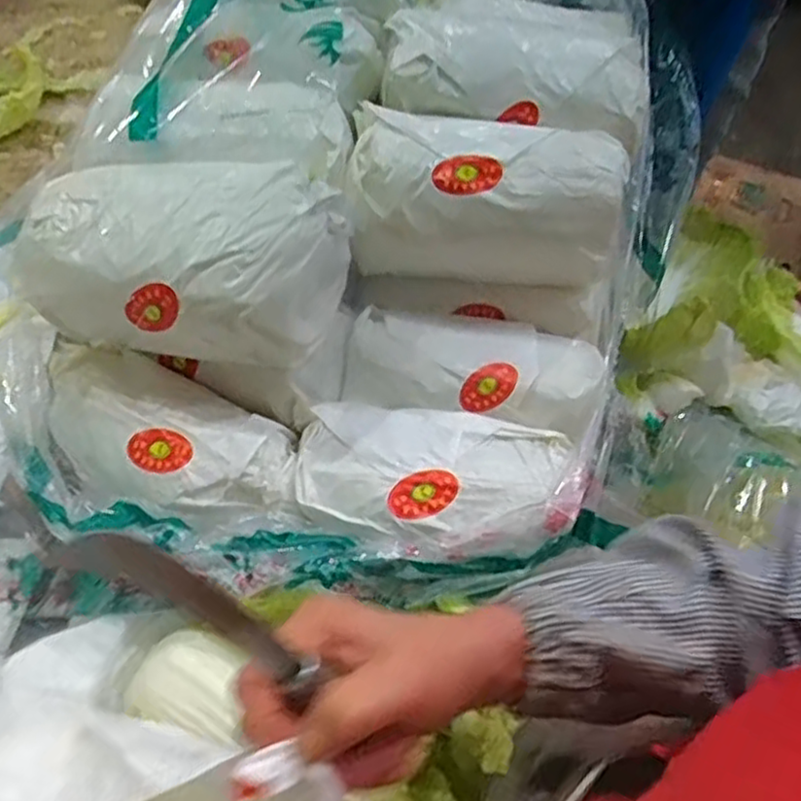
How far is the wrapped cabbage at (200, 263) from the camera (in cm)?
48.6
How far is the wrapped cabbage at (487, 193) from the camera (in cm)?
55.7
